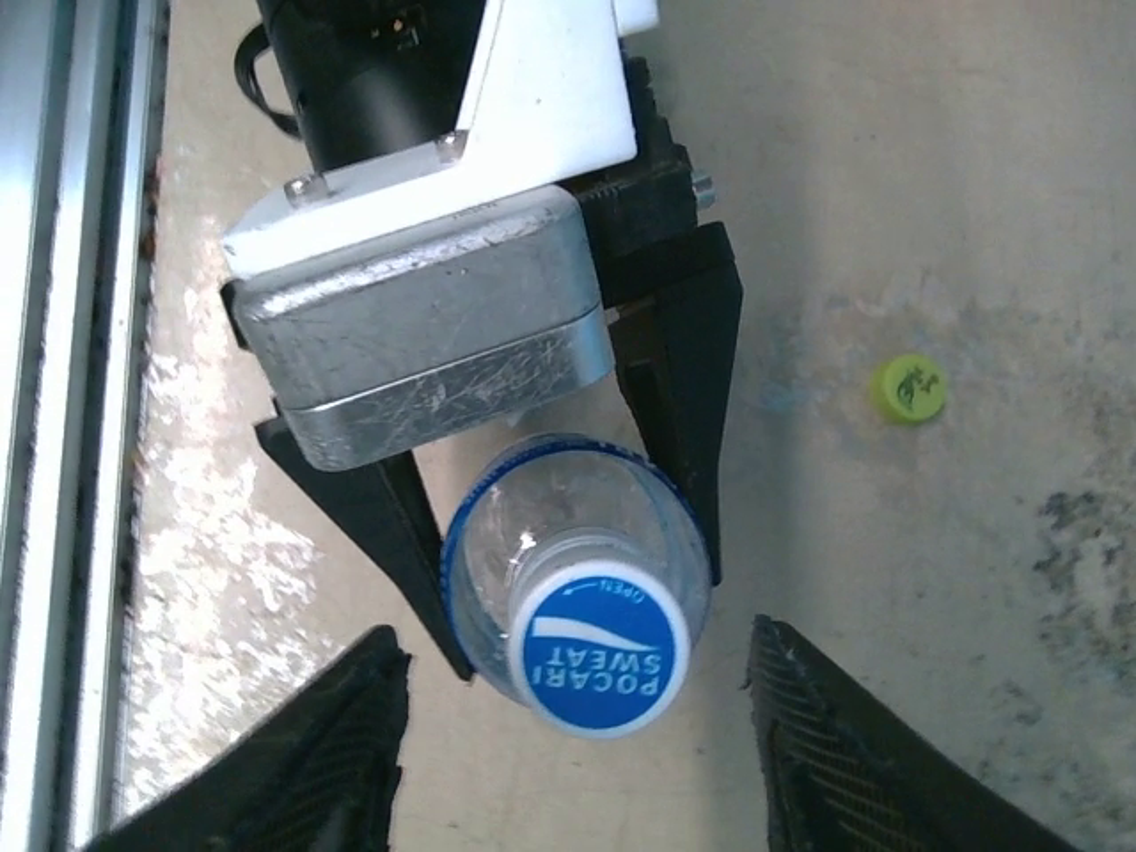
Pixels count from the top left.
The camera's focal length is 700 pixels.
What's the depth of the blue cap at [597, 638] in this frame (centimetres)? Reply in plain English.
Roughly 11.1 centimetres.
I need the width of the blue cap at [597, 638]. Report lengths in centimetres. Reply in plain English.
Best guess: 2.9 centimetres.
